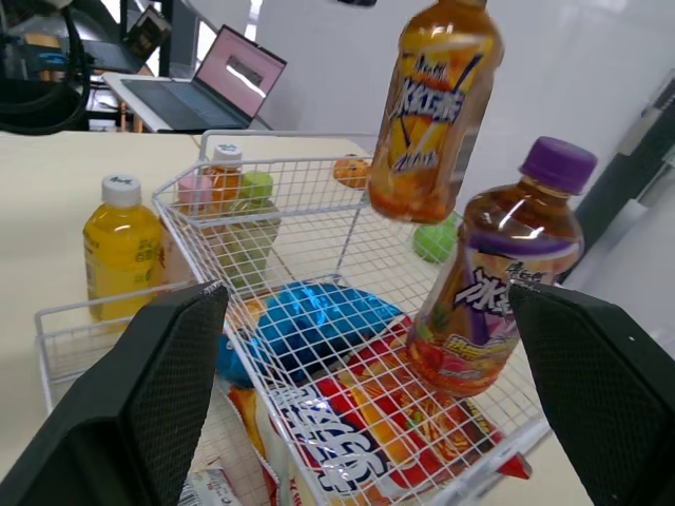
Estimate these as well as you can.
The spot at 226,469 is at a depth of 301 mm.
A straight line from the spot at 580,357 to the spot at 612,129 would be 695 mm long.
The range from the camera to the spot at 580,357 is 74 mm.
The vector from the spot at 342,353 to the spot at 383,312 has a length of 52 mm.
